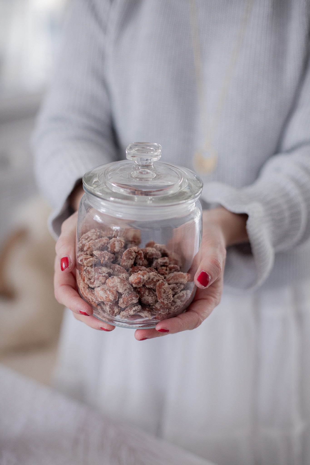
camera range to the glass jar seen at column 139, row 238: 16.3 inches
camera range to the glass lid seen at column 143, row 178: 15.8 inches
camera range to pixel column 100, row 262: 16.0 inches
